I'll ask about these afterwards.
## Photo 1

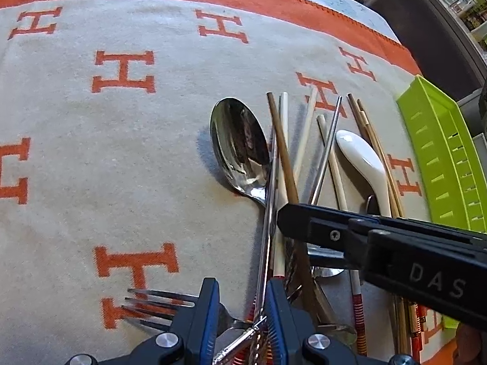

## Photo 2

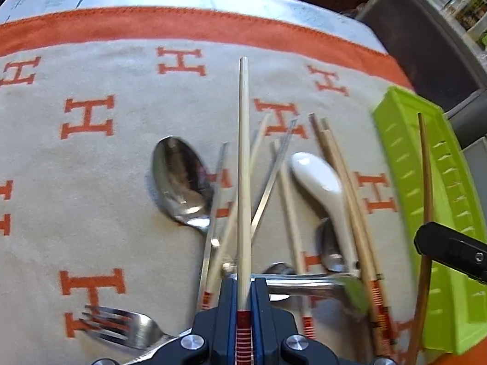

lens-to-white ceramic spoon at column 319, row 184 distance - 23 centimetres
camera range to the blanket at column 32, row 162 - 18 centimetres
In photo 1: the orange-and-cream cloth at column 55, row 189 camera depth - 14 centimetres
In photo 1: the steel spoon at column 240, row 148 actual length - 7 centimetres
